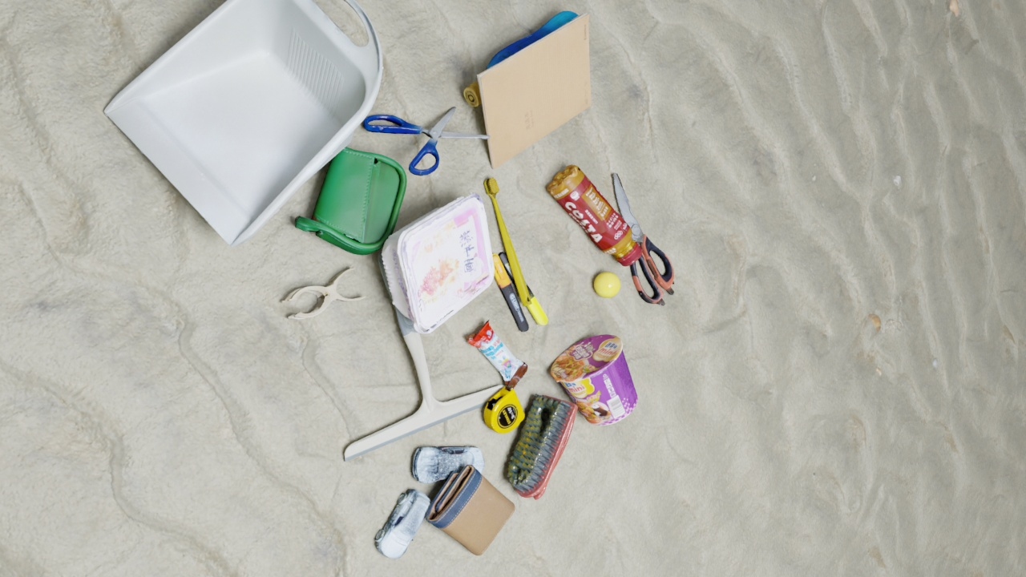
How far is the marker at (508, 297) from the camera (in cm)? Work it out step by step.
Opposite edges: (494, 253), (522, 331)
Real size across the line of sight ≈ 11.9 cm
Apparent size = √((522 − 494)² + (331 − 253)²) = 83 px
Focal length ≈ 740 px
Depth = focal length × real size / apparent size = 740 × 11.9 / 83 = 106.1 cm
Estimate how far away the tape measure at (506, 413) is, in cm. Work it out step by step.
Opposite edges: (503, 387), (503, 434)
Real size across the line of sight ≈ 6.5 cm
Apparent size = 434 − 387 = 47 px
Depth = focal length × real size / apparent size = 740 × 6.5 / 47 = 102.3 cm
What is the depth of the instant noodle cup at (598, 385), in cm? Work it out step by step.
Opposite edges: (573, 343), (629, 414)
Real size across the line of sight ≈ 13.2 cm
Apparent size = √((629 − 573)² + (414 − 343)²) = 90 px
Depth = focal length × real size / apparent size = 740 × 13.2 / 90 = 108.5 cm
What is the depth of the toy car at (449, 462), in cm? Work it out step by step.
Opposite edges: (411, 464), (484, 464)
Real size across the line of sight ≈ 9.8 cm
Apparent size = 484 − 411 = 73 px
Depth = focal length × real size / apparent size = 740 × 9.8 / 73 = 99.3 cm
